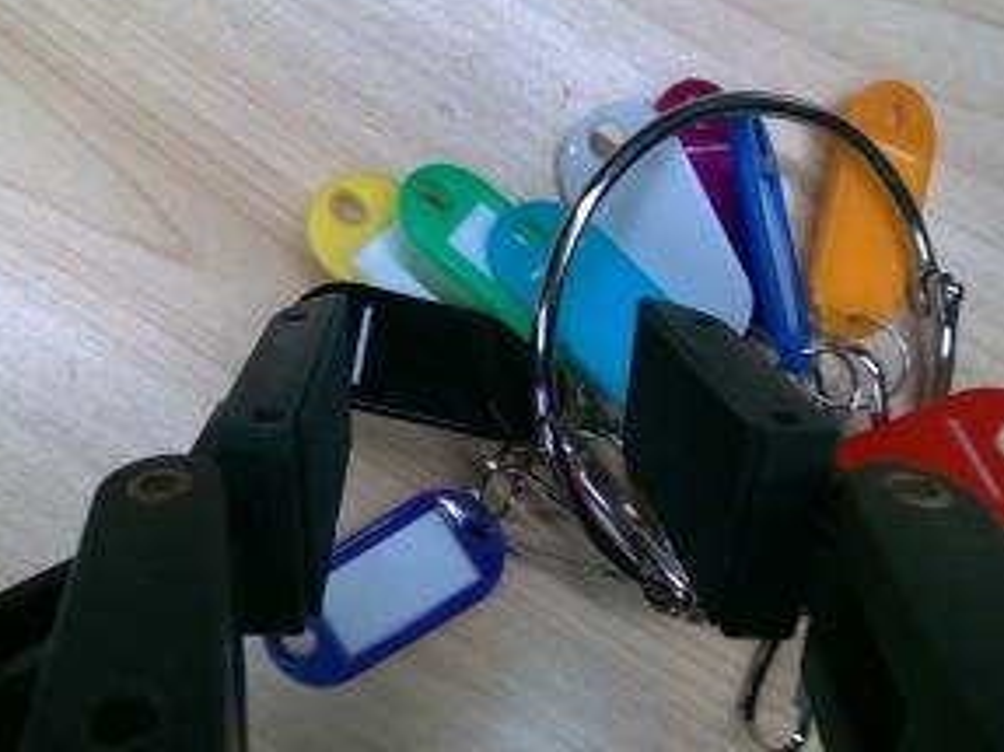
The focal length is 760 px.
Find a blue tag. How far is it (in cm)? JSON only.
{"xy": [418, 568], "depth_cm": 13.4}
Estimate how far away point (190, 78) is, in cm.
13.8
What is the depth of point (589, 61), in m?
0.142
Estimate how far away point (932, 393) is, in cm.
14.2
